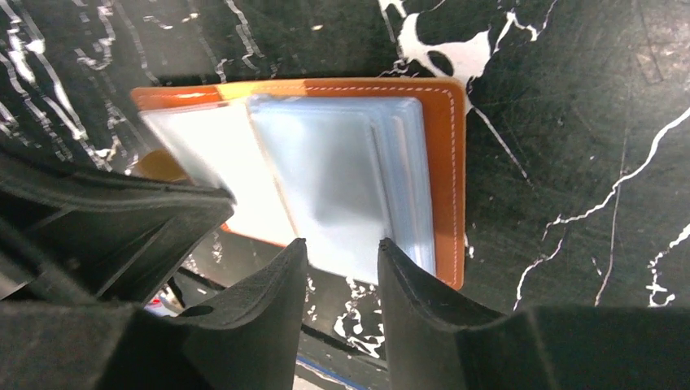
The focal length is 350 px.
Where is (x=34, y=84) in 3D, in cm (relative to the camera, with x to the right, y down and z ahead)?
(-20.1, -7.4, 22.5)

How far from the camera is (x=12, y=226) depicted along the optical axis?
117 mm

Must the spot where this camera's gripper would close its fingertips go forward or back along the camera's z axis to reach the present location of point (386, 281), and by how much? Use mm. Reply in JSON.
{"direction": "back", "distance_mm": 31}

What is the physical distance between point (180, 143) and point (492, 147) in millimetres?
147

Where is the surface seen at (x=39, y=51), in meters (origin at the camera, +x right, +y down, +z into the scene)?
(-0.174, -0.084, 0.199)

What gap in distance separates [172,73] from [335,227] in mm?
105

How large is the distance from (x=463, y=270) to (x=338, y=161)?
78 mm

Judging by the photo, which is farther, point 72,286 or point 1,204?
point 72,286

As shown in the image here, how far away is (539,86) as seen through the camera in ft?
0.331

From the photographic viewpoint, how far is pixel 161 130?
17.5 cm

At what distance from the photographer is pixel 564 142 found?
0.355 feet

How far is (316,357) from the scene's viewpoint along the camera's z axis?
13.75 inches

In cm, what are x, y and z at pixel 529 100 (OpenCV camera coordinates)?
(5.5, -2.9, 10.5)

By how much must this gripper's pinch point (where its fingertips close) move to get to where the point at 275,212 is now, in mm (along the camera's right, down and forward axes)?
(-36, -12, 41)

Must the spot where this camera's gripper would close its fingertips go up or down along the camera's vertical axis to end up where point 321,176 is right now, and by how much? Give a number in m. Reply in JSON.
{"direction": "up", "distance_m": 0.028}

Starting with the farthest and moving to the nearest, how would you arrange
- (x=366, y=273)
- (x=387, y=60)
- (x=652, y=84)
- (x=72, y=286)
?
(x=366, y=273) → (x=72, y=286) → (x=387, y=60) → (x=652, y=84)

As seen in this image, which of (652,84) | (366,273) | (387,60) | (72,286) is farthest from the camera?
(366,273)

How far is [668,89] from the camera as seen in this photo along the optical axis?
0.291 ft

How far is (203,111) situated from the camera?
0.503 ft

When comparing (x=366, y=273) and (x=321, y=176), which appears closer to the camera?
(x=321, y=176)

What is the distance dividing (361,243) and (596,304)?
10.1 cm

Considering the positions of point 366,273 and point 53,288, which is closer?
point 53,288

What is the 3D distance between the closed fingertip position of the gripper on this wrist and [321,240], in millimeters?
25

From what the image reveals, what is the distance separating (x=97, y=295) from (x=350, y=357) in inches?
8.70

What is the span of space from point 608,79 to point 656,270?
77 mm

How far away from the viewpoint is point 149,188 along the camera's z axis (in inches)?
6.61

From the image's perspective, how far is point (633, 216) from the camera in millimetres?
114
